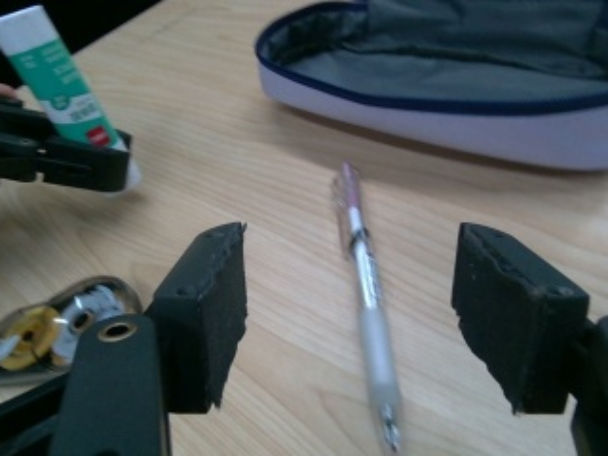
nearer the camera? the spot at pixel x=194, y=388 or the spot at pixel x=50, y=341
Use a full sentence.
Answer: Out of the spot at pixel x=194, y=388 and the spot at pixel x=50, y=341, closest to the camera is the spot at pixel x=194, y=388.
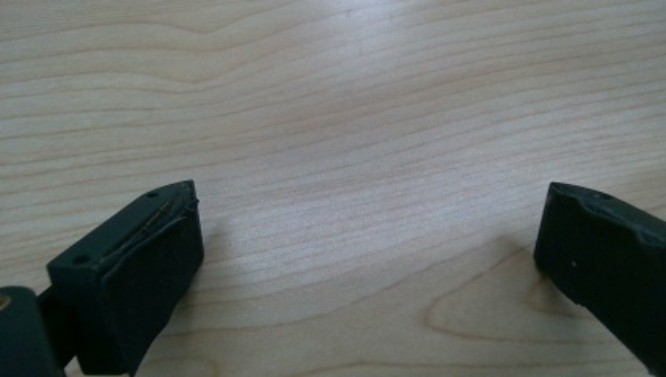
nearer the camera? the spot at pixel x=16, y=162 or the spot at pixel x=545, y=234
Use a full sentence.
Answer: Out of the spot at pixel x=16, y=162 and the spot at pixel x=545, y=234, closest to the camera is the spot at pixel x=545, y=234.
